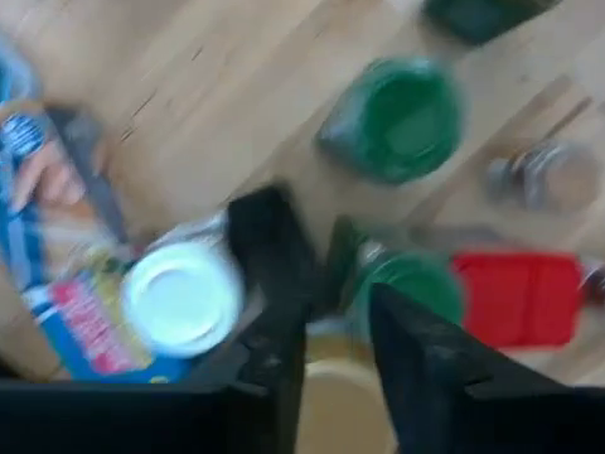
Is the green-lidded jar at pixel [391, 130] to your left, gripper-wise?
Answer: no
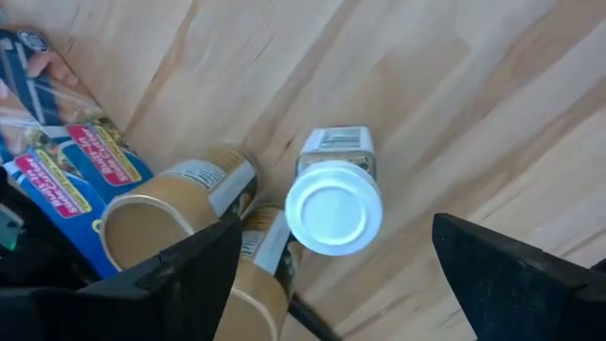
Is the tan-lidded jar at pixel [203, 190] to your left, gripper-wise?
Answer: yes
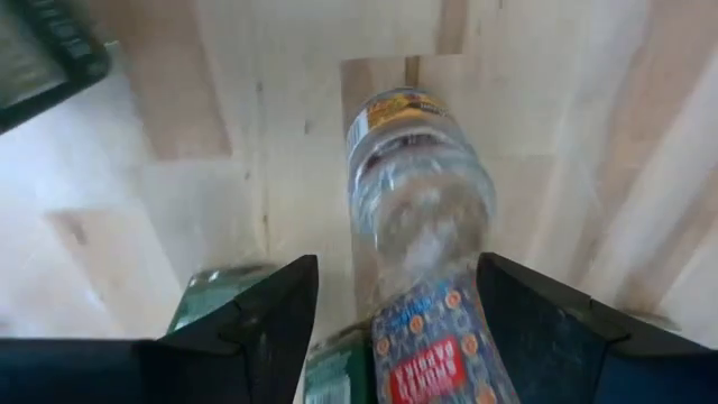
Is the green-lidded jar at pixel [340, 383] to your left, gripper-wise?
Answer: yes
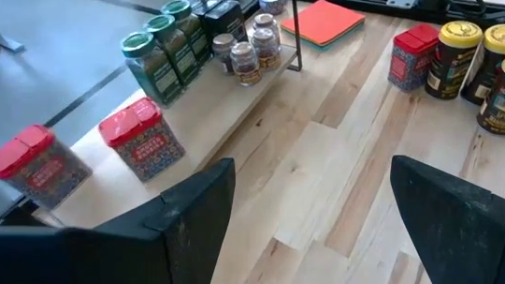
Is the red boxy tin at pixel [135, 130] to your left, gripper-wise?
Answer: yes
